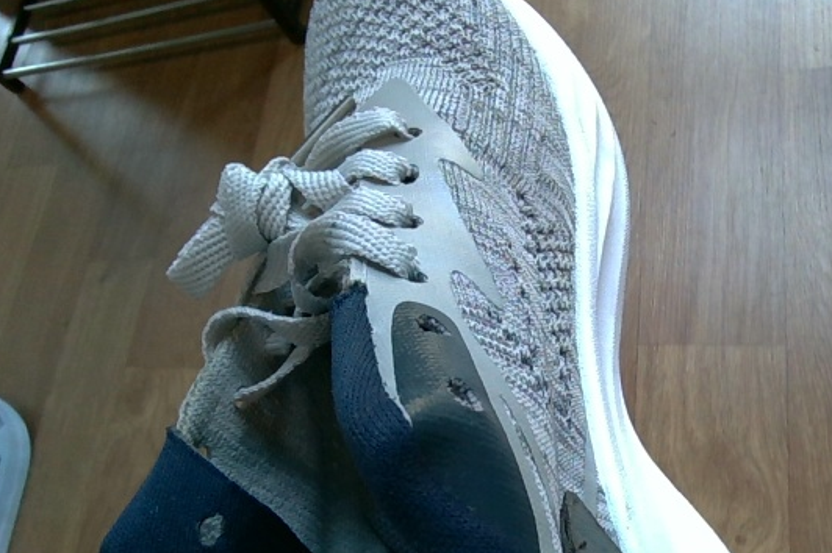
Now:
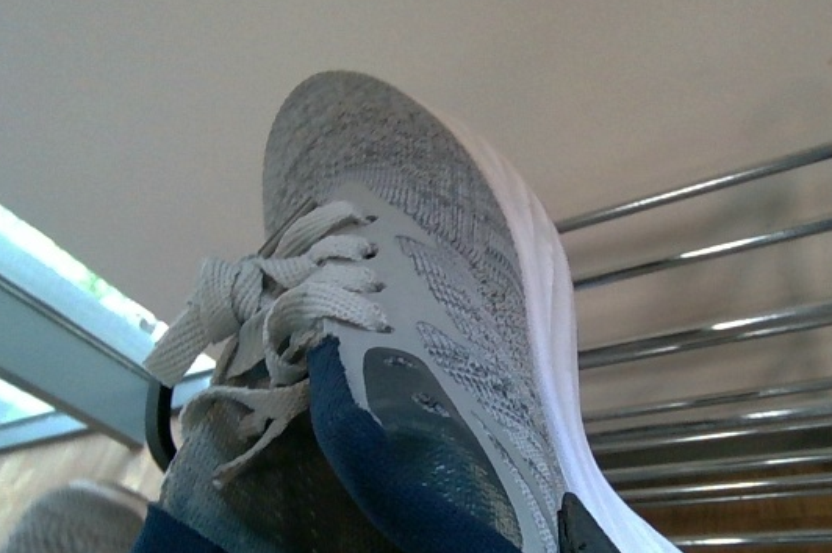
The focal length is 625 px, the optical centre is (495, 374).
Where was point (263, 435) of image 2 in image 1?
moved
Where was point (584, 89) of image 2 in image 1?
out of view
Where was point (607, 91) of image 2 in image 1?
out of view
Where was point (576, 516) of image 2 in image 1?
on the gripper
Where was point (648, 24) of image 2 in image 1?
out of view
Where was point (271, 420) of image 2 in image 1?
moved
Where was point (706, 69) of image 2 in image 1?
out of view
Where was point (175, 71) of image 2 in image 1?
out of view
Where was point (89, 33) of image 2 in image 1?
out of view
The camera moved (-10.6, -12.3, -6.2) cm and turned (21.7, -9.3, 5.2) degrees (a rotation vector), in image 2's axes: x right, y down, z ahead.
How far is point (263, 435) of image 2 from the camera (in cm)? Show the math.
Same point in image 1: it moved, so can't triangulate
Estimated depth ≈ 10.8 cm
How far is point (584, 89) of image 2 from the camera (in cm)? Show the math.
Same point in image 1: out of view, so can't triangulate
Estimated depth ≈ 39.0 cm
